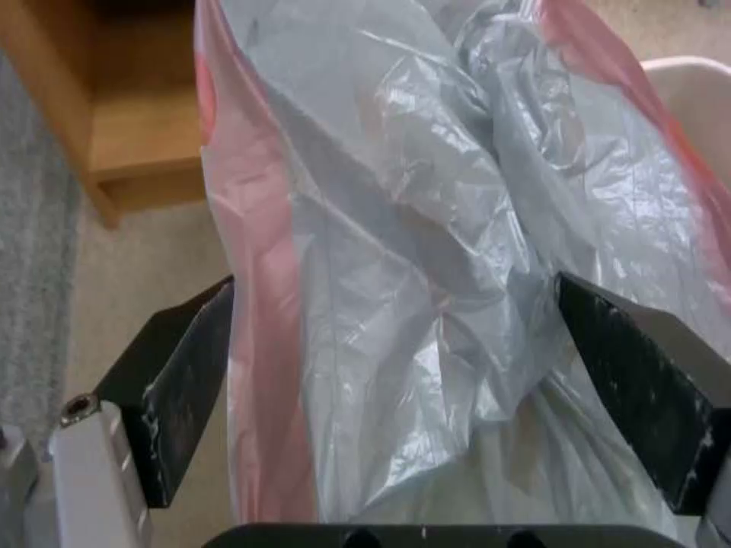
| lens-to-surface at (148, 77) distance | 42.2 centimeters. |
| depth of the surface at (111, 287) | 39.3 centimeters. |
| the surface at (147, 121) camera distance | 39.7 centimeters. |
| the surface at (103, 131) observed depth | 38.3 centimeters. |
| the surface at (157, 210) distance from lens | 43.2 centimeters. |
